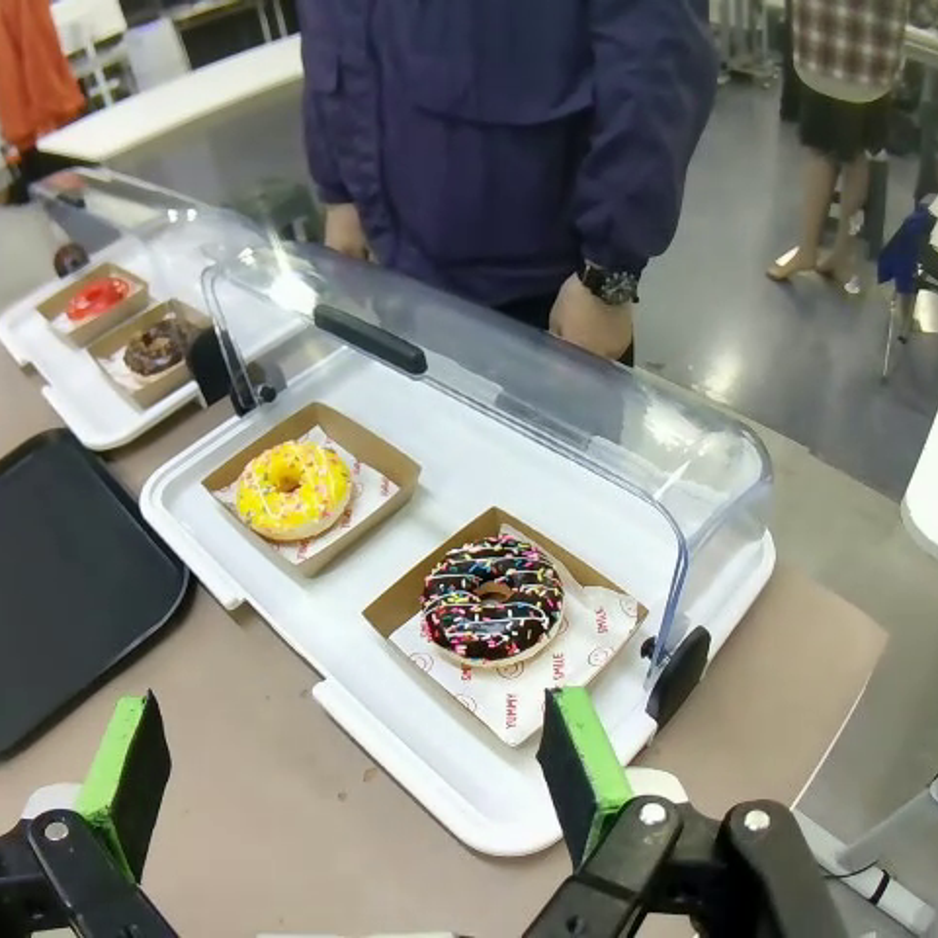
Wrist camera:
Q: Should someone behind the camera, looking the same way, grab the black tray near [34, 581] with their left or right hand to avoid reaching across their body?
1: right
2: left
A: 2: left
Q: If this photo were mirrored horizontally, which would appear on the left, the chocolate donut near [495, 596] or the yellow donut near [294, 489]?
1: the chocolate donut
2: the yellow donut
A: 1: the chocolate donut
